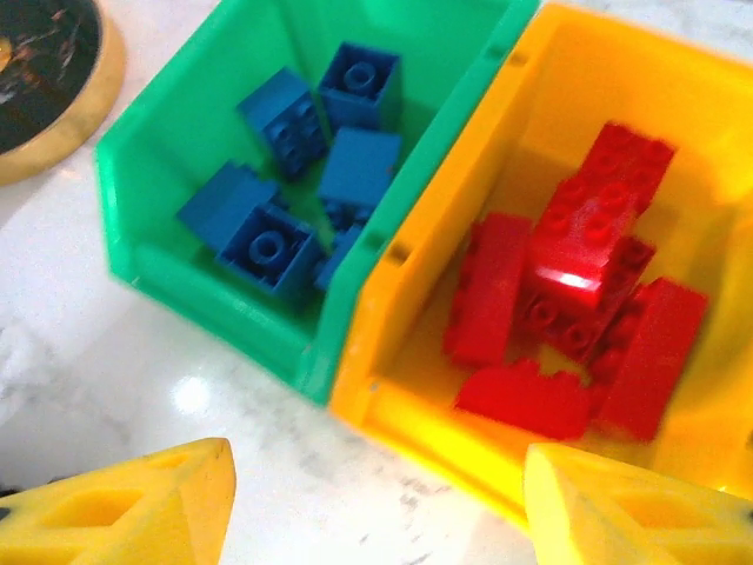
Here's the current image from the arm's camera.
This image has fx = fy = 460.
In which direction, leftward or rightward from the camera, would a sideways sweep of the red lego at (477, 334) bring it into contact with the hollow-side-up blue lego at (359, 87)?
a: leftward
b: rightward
a

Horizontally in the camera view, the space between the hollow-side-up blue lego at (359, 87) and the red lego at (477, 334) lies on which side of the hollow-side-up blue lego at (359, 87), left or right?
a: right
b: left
a

